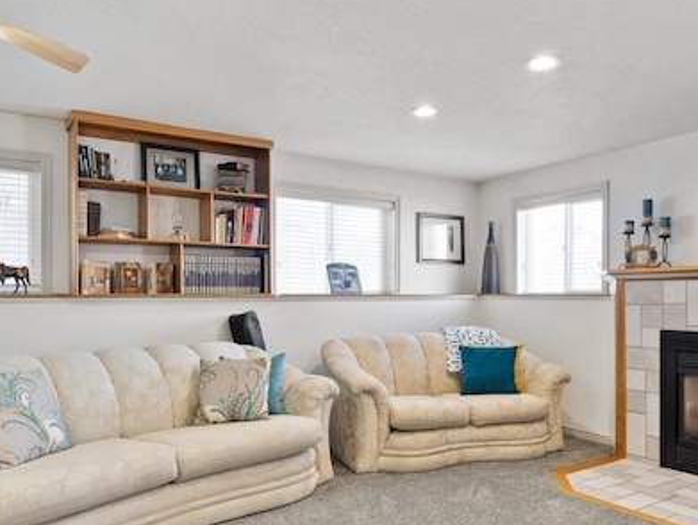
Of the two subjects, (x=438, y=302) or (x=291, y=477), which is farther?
(x=438, y=302)

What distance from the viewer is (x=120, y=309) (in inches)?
156

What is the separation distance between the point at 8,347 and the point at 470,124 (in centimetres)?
330

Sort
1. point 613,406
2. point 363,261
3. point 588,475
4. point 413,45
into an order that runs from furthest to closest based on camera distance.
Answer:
point 363,261, point 613,406, point 588,475, point 413,45

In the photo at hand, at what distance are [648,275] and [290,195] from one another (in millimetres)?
2839

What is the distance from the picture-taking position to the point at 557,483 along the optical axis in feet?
11.8

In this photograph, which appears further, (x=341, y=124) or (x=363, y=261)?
(x=363, y=261)

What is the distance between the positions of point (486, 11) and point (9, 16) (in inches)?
78.9

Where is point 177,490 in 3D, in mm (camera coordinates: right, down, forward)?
(-848, 1131, 2848)

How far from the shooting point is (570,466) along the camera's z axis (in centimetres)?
395

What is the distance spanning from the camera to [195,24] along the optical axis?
8.74 ft

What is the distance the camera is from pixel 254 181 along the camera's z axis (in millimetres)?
4747

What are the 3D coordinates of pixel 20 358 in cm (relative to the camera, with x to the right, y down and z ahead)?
(-176, 52, 314)

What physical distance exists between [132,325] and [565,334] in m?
3.47

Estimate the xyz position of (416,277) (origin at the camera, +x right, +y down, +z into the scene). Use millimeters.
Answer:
(657, 156, 5643)

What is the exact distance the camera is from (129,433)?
3.24 metres

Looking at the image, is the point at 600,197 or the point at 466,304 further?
the point at 466,304

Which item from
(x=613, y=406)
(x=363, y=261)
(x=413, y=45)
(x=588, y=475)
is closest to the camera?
(x=413, y=45)

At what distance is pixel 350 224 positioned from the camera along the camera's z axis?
535cm

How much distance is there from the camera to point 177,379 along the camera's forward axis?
3.52 metres

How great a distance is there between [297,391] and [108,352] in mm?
1152

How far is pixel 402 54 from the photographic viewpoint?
2.96 m

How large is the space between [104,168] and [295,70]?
171 cm
